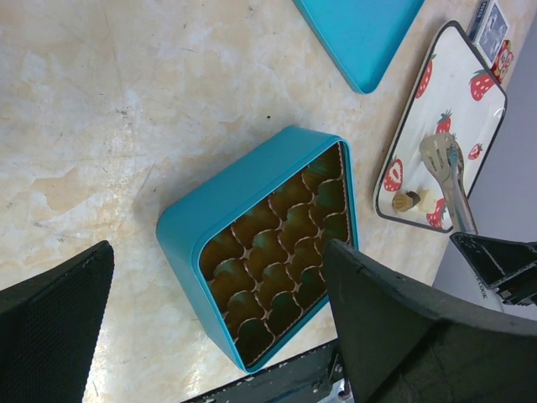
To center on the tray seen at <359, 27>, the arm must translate right.
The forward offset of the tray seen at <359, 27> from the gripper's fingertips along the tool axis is 30 centimetres.
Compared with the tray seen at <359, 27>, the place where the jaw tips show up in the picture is lower.
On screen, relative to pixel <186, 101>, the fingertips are lower.
